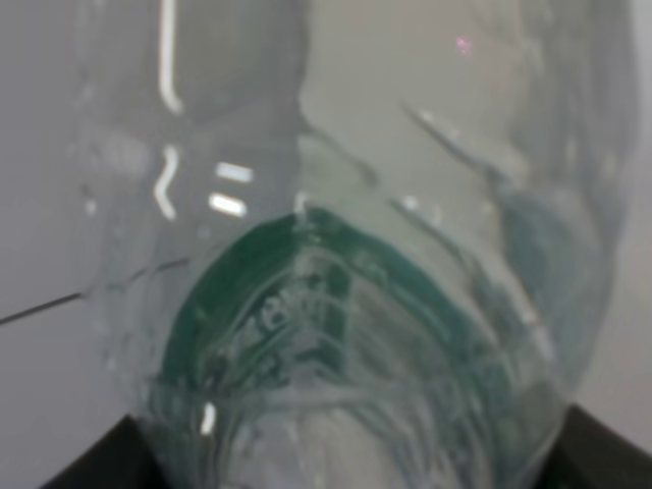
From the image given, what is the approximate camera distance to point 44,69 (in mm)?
303

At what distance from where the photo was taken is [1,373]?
31.7 centimetres

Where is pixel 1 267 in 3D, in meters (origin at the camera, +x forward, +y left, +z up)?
(0.314, 0.166, -0.010)

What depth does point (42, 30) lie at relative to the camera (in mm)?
299

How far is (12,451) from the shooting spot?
1.065 feet

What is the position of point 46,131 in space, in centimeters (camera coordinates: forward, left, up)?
(31.0, 14.2, 5.8)

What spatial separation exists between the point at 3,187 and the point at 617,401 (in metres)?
0.290

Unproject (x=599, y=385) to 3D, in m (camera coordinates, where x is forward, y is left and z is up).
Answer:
(0.226, -0.097, -0.050)

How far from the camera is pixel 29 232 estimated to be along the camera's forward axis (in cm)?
31.7

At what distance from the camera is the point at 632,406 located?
0.212 metres

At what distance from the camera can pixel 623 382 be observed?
0.215 m

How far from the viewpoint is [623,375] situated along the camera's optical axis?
21.5cm

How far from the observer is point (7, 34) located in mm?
292
